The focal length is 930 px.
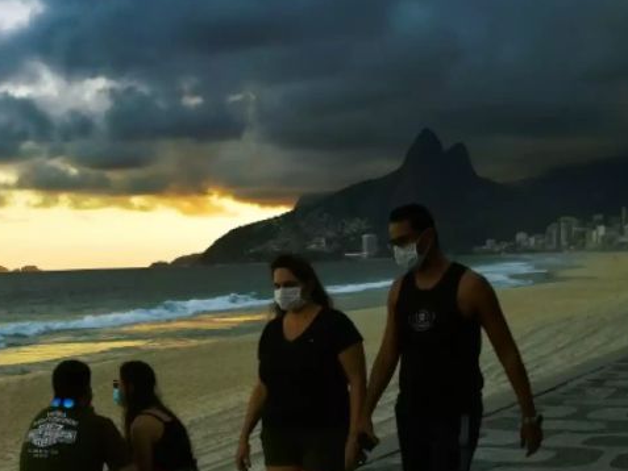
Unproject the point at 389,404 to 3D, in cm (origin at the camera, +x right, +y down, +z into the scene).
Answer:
(98, 223, 1234)

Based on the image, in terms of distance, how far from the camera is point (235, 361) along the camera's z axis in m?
21.5

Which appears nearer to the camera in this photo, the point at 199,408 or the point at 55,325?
the point at 199,408

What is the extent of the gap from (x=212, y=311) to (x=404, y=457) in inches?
1761

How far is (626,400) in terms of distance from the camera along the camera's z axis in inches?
372

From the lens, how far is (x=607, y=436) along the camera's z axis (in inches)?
298

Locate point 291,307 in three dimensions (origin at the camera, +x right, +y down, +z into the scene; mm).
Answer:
(-99, 311, 4030)

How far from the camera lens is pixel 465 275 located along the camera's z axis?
358 centimetres

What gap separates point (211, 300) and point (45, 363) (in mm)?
35760

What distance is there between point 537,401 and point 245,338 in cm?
1935

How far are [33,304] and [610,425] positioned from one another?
6340cm

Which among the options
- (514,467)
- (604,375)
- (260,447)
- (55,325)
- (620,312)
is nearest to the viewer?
(514,467)

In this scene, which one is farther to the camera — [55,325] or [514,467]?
[55,325]

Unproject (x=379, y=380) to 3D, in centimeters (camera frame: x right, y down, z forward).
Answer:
(28, 61, 395)

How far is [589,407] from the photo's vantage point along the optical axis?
29.9 ft

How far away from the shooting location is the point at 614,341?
20.9 metres

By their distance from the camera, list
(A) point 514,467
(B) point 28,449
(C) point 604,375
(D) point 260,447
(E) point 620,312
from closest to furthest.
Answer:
1. (B) point 28,449
2. (A) point 514,467
3. (D) point 260,447
4. (C) point 604,375
5. (E) point 620,312

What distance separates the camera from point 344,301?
171 ft

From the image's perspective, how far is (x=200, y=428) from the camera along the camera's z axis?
40.0 feet

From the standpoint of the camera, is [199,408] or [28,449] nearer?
[28,449]

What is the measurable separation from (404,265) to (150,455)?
4.87 feet

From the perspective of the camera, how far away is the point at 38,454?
383cm

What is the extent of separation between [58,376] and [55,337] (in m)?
31.2
